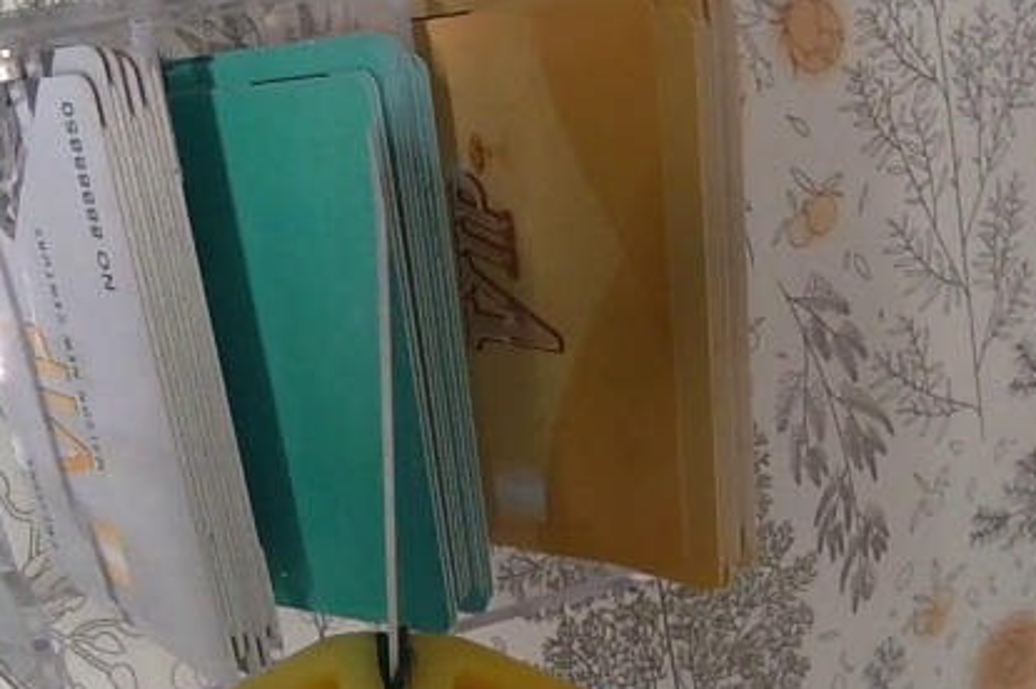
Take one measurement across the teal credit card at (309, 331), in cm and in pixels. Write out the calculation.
Physical size ≈ 8.2 cm
Endpoints: (273, 81), (351, 615)
Apparent size = √((351 - 273)² + (615 - 81)²) = 540 px
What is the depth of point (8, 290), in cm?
14.7
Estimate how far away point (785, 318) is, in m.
0.247
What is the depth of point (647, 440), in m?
0.142
